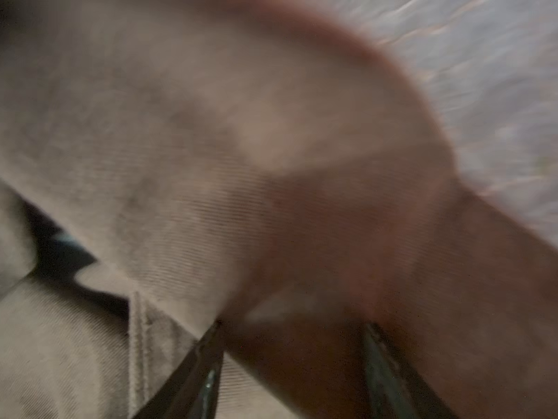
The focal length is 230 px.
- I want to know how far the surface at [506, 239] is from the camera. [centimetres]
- about 10.1 cm
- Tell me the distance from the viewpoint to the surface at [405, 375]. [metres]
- about 0.068 m
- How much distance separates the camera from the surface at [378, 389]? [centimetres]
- about 7.2 cm
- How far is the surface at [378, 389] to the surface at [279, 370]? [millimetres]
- about 38 mm
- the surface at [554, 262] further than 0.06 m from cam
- yes
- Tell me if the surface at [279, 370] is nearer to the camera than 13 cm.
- yes
